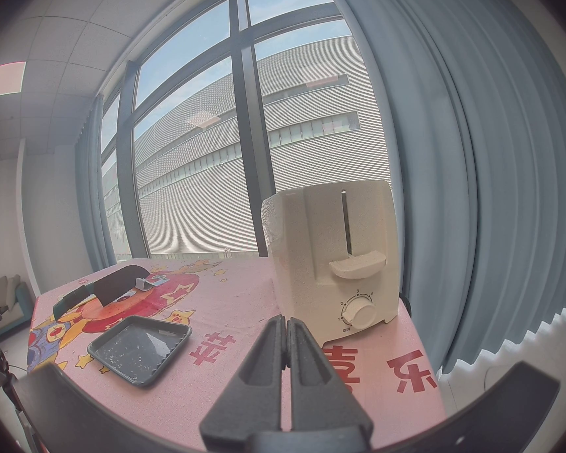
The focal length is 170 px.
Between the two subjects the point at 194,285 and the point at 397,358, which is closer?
the point at 397,358

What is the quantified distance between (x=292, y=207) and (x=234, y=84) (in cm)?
94.9

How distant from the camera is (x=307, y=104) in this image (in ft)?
2.325

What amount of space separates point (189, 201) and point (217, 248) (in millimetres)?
379

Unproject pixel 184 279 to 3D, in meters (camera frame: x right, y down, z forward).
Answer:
(-0.259, 0.137, 0.399)

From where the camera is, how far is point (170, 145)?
3.512 feet

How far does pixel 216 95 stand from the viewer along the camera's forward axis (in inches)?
34.09

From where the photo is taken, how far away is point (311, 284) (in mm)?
142

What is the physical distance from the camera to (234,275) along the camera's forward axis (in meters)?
0.385

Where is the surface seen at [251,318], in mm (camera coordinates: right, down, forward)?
(-44, 129, 219)

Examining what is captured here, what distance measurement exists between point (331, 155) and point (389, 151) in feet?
1.005

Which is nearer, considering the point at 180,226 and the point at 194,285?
the point at 194,285

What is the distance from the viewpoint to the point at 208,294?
1.015ft

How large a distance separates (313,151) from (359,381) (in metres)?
0.803

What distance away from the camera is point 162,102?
1.053 meters

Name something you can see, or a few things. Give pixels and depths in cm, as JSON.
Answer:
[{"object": "dial", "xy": [359, 311], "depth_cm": 13.5}]

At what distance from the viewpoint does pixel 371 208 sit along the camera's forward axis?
14.8 cm
